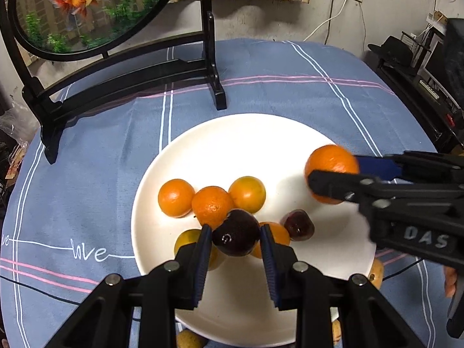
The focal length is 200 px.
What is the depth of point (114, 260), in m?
0.18
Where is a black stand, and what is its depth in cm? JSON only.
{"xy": [122, 80], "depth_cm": 27.3}
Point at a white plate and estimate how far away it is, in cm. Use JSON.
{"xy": [235, 148], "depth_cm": 24.4}
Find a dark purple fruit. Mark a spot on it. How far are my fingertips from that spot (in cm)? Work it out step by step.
Where the fingertips would meet: at (234, 229), depth ≈ 13.1 cm
Dark purple fruit: at (235, 237), depth ≈ 11.5 cm
Ahead = object depth - fingertip depth = 11.5 - 13.1 = -1.6 cm
Right of the fingertips ≈ 0.1 cm
Down from the fingertips ≈ 0.0 cm
Total distance = √(ahead² + right² + down²) = √((-1.6)² + 0.1² + 0.0²) = 1.6 cm
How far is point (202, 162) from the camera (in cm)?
23.3
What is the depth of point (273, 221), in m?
0.20
